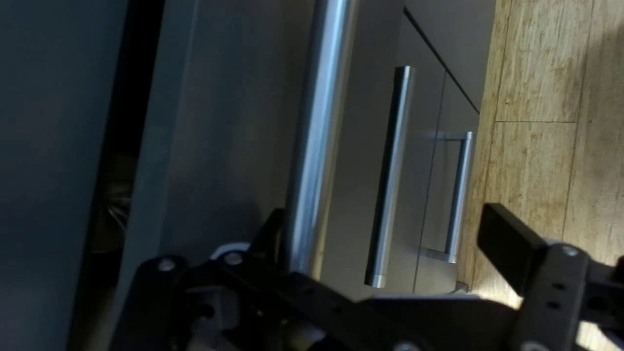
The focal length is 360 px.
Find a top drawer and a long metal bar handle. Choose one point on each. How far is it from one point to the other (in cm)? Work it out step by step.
Top drawer: at (229, 121), depth ≈ 15.2 cm
Long metal bar handle: at (316, 146), depth ≈ 13.2 cm
Offset in the image plane ≈ 3.9 cm
Depth offset = 15.2 − 13.2 = 2.0 cm
Distance = √(offset in the image plane² + depth offset²) = √(3.9² + 2.0²) = 4.4 cm
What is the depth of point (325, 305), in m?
0.084
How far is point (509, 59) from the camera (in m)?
0.747
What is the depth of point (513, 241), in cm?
13.3
